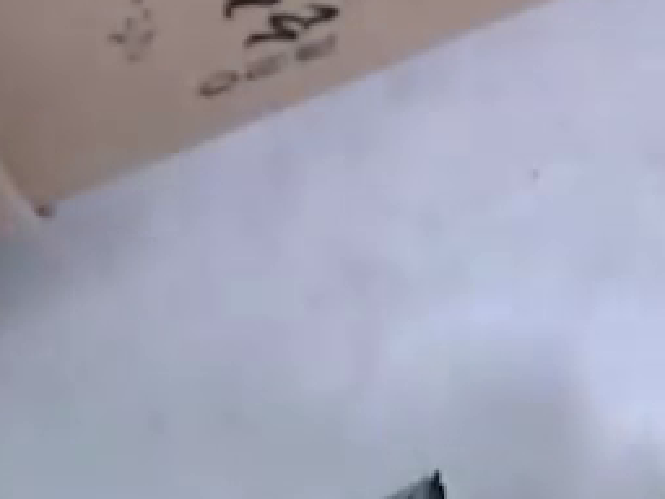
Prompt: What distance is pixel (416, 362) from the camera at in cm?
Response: Roughly 12.9 centimeters.

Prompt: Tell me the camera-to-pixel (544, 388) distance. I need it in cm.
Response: Its depth is about 12.8 centimeters.

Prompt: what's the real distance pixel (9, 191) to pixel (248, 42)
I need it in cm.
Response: I'd say 2.1 centimeters.

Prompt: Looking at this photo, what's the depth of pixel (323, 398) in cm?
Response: Pixel (323, 398) sits about 13.0 centimeters away.

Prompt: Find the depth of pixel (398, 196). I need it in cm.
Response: It's 13.1 centimeters away.

